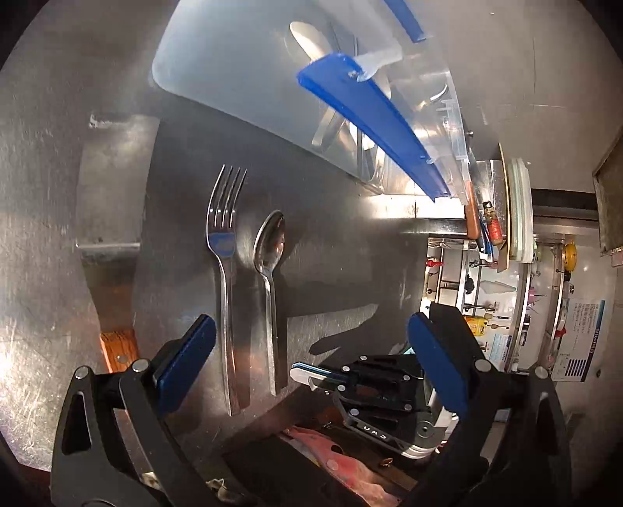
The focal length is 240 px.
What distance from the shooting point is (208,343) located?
9.9 cm

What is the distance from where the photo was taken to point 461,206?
1.458 ft

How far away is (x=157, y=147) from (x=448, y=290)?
7.631 feet

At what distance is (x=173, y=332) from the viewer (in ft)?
0.447

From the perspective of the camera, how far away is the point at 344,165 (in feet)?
0.919

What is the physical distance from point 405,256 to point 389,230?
0.112 m

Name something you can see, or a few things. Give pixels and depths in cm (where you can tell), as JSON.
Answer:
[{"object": "steel spoon", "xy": [270, 250], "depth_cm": 20.1}, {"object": "clear plastic bin", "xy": [241, 66]}, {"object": "steel fork", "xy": [225, 250], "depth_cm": 16.7}]

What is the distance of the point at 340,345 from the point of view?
0.986 feet

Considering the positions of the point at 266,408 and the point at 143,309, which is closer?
the point at 143,309

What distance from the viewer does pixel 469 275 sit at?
2.284m

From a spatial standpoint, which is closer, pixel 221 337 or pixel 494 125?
pixel 221 337

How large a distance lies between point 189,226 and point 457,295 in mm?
2285

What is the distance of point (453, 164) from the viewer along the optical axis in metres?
0.184

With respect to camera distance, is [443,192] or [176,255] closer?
[176,255]

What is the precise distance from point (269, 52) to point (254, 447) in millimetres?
410

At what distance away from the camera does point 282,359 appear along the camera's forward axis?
0.722ft

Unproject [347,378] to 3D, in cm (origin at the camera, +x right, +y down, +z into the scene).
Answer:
(2.7, 9.3, 15.7)

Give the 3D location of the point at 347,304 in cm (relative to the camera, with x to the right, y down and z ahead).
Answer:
(4.8, 6.7, 30.6)
